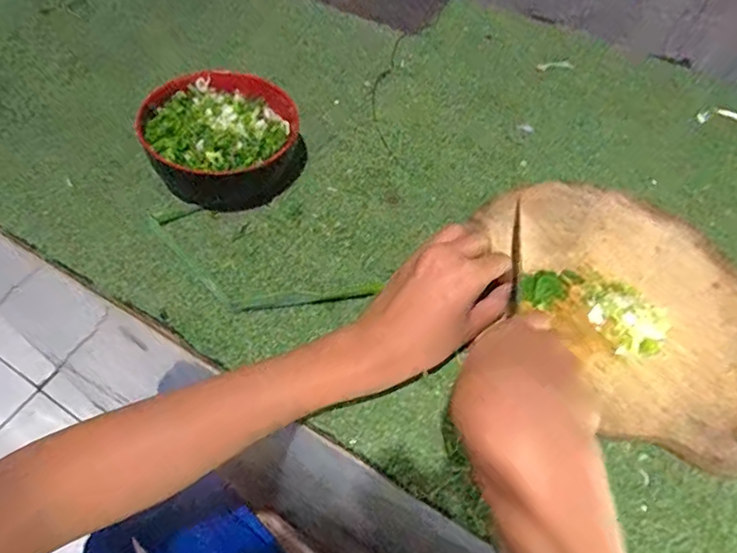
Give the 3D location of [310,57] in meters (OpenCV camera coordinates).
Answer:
(-0.071, -0.262, 0.626)

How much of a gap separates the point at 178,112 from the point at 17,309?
1288 mm

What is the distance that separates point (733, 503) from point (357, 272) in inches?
12.19

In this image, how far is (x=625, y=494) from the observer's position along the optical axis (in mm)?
369

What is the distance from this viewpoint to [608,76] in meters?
0.643

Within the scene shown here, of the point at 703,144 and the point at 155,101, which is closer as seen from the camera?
the point at 155,101

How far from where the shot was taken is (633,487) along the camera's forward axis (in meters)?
0.373

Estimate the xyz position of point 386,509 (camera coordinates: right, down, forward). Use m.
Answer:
(0.020, 0.281, 0.625)

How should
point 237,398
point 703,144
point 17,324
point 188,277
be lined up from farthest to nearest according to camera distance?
point 17,324 → point 703,144 → point 188,277 → point 237,398

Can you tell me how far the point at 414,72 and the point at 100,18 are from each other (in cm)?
40.1

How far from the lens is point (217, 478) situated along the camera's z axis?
0.618 m

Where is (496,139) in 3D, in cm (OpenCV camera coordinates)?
(13.1, -14.1, 56.1)

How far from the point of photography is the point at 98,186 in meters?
0.485

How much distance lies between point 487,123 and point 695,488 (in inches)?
14.92

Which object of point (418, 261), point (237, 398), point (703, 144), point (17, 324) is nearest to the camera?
point (237, 398)

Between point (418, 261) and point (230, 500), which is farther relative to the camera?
point (230, 500)

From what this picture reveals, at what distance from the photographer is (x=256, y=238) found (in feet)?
1.513

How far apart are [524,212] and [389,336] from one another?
19.5cm

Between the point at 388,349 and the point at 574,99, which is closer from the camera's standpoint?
the point at 388,349

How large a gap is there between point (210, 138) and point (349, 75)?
0.234 m

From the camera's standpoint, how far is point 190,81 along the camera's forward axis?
48.6 centimetres

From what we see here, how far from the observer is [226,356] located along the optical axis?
39.0cm

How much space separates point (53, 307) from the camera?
4.690ft
